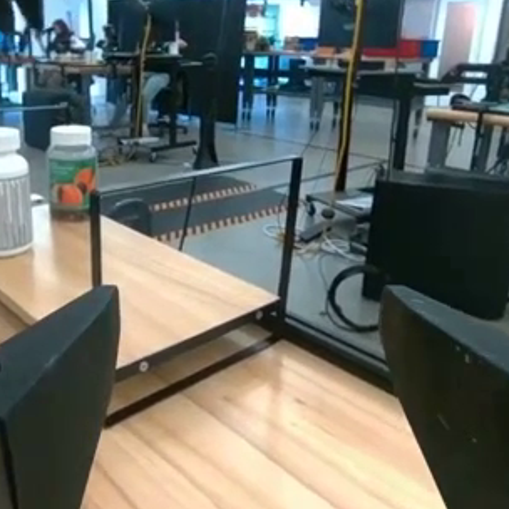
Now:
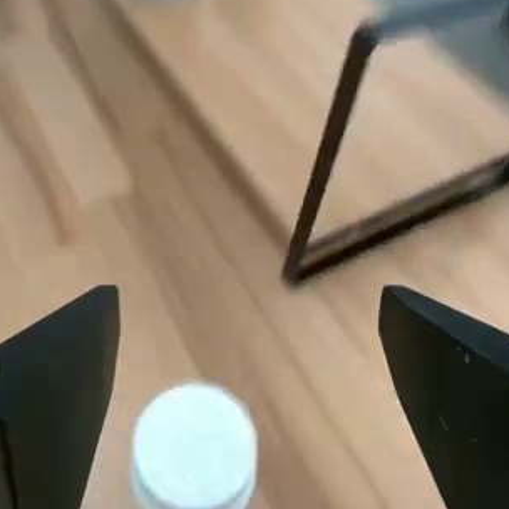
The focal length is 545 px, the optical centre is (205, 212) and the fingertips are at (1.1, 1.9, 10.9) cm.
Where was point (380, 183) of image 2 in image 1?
[164, 336]
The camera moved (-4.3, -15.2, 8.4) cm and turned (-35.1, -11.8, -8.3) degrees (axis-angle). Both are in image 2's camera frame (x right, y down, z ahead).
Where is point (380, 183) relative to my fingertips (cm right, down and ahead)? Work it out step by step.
Same point in image 1: (164, 336)
Lens distortion: small
Without the rotation = (164, 336) rotated by (35.1, 11.8, 8.3) degrees = (288, -11)
Parallax in y = -11 − 183 = -194 px
Pixels from centre = -11 − 212 = -223 px
Depth = (focal length × move down − pixels from centre × move ahead) / parallax = (545 × (-15.2) − (-223) × 8.4) / (-194) = (-8284 − (-1873.2)) / (-194) = -6410.8 / (-194) = 33.0 cm
Right of the camera = (x − centre x) × depth / focal length = (380 − 205) × 33.0 / 545 = 10.6 cm
Down from the camera = (y − centre y) × depth / focal length = (183 − 212) × 33.0 / 545 = -1.8 cm
Offset = (right, down, depth) − fingertips = (10.6, -1.8, 33.0) − (1.1, 1.9, 10.9) = (9.5, -3.7, 22.1) cm
Between the fingers? no
